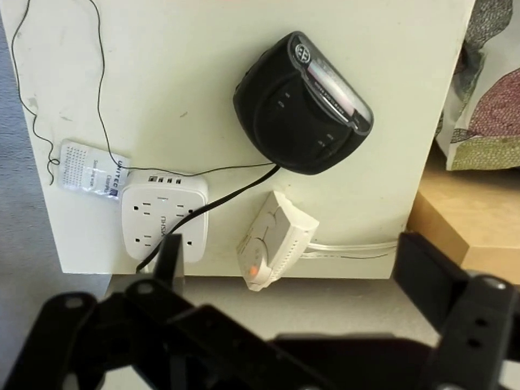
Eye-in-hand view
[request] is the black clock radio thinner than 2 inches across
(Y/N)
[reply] N
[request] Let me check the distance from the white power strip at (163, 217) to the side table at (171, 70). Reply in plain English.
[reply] Estimated: 6.4 inches.
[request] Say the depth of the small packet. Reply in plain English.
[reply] I'd estimate 18.4 inches.
